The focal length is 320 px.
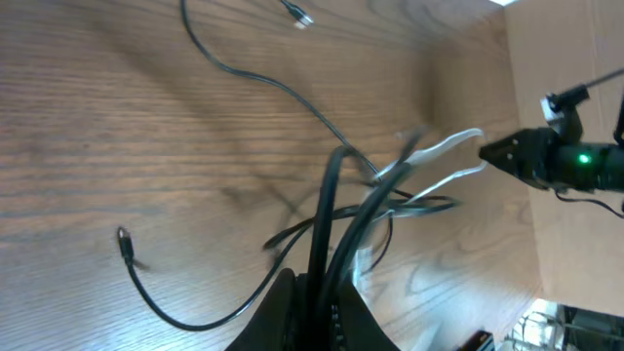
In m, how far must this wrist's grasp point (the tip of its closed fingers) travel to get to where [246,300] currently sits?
0.286

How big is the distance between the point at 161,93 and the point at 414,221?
430 mm

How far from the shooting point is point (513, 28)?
83.1 centimetres

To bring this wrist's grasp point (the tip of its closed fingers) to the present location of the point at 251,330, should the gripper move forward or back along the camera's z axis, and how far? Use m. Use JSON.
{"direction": "back", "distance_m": 0.033}

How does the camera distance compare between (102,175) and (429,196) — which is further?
(429,196)

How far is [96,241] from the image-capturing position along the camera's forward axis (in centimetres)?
27.1

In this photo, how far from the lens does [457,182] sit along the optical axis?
0.640 meters

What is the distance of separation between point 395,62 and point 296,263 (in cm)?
37.3

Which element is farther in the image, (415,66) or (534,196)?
(534,196)

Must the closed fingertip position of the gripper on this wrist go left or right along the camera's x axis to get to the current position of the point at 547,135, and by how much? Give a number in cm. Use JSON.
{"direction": "right", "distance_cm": 29.3}

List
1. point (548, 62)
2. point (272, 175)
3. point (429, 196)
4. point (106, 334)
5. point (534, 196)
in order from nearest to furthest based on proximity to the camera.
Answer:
1. point (106, 334)
2. point (272, 175)
3. point (429, 196)
4. point (548, 62)
5. point (534, 196)

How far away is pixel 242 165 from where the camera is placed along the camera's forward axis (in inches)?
14.13

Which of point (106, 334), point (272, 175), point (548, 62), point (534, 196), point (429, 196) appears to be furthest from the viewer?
point (534, 196)

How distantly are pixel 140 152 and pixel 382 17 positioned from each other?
1.434 ft

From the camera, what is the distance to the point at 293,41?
0.414 m

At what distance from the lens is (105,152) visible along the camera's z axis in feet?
0.917

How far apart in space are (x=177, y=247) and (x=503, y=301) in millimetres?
746

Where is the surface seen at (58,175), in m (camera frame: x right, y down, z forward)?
(-0.211, 0.000, 0.259)

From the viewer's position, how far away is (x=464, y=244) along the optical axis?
64.0 cm

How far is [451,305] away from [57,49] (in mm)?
681

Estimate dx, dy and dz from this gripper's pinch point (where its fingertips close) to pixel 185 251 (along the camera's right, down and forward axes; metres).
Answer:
(-0.127, 0.041, 0.220)

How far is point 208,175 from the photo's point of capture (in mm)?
335

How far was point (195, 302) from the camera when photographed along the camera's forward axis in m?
0.318

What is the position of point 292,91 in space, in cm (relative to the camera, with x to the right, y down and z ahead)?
(-2.8, -10.9, 40.8)

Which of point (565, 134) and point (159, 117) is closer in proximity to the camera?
point (159, 117)

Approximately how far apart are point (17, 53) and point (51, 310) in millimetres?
206

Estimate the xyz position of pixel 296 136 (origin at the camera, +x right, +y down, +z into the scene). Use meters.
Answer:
(-0.022, -0.051, 0.407)
